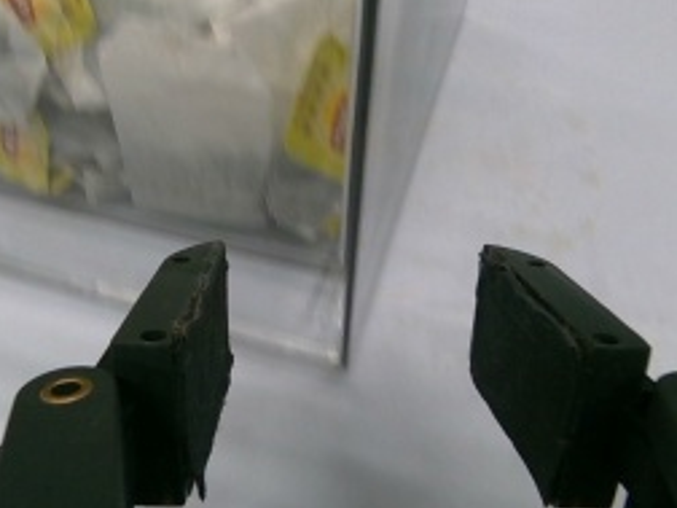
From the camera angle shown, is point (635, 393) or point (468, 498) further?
point (468, 498)

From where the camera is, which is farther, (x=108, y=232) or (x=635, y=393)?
(x=108, y=232)

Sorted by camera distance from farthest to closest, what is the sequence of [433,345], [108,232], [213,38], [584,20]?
[584,20] > [108,232] > [433,345] > [213,38]

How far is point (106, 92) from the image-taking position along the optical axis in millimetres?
135

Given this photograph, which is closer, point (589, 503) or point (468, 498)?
point (589, 503)

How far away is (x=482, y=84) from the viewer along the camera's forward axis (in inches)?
8.87

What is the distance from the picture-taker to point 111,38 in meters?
0.125

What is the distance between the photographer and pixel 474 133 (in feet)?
0.676

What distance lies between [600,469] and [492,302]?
0.029 metres

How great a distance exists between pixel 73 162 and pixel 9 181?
0.032 meters

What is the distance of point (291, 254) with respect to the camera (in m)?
0.163

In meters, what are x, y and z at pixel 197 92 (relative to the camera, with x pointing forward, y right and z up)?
(0.126, -0.031, 0.035)

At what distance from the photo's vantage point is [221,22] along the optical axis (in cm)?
11.9

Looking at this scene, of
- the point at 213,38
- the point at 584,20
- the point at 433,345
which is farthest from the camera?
the point at 584,20

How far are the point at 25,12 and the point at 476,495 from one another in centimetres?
14.5

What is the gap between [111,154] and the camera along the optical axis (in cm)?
15.0

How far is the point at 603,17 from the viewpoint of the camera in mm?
259

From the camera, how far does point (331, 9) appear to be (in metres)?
0.121

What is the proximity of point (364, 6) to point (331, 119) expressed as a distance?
5.9cm

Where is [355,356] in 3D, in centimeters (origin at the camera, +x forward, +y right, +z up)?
(14.7, 0.4, -2.6)

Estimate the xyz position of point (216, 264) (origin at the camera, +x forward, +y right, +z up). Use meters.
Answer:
(0.094, -0.020, -0.002)

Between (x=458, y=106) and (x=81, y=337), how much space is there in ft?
0.491

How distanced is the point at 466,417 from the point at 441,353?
0.058 feet
